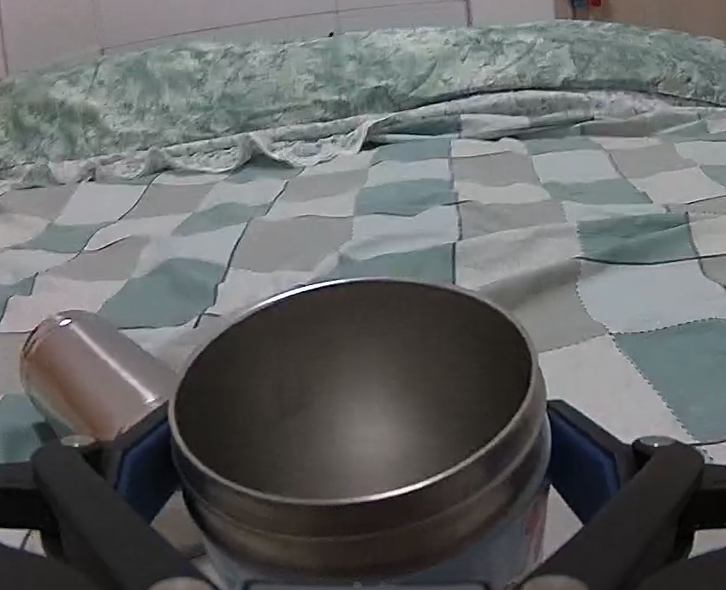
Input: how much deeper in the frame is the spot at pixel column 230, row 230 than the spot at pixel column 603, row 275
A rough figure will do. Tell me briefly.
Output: Just about 16 cm.
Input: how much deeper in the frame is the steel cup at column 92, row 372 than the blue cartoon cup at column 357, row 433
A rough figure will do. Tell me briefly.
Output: Just about 11 cm.
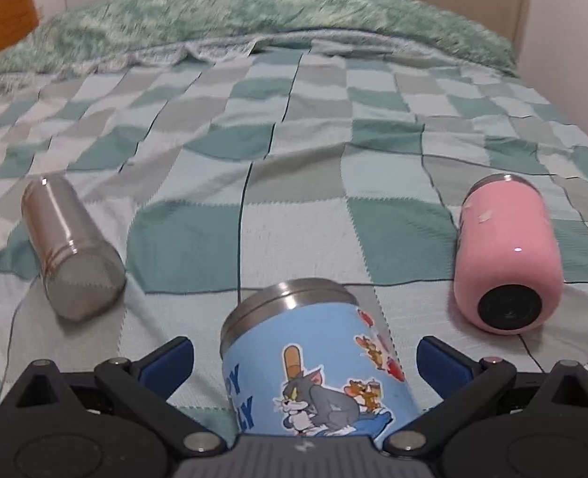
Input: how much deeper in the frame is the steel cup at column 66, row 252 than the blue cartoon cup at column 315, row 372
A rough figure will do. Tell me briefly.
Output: Just about 8 cm.
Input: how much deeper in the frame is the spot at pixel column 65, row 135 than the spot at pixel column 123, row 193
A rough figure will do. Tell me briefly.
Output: Just about 15 cm.
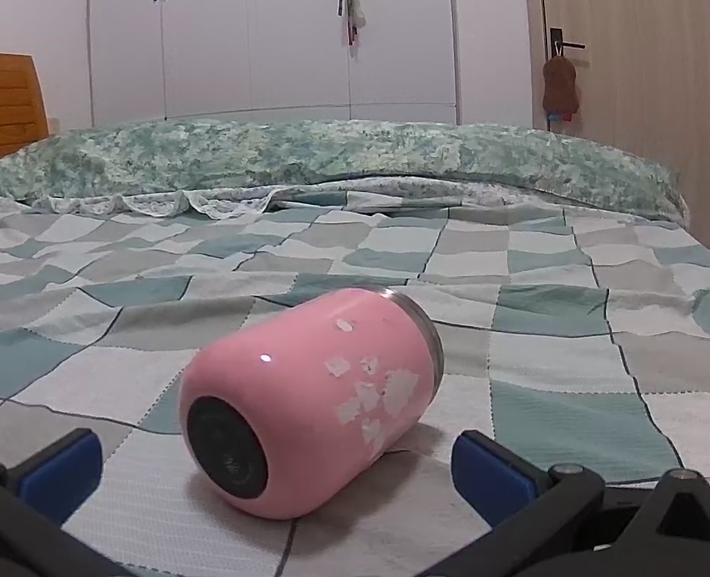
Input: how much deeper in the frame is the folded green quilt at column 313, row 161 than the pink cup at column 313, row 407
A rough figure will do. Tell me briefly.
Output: Just about 82 cm.
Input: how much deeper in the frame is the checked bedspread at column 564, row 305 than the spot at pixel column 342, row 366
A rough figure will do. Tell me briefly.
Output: Just about 24 cm.
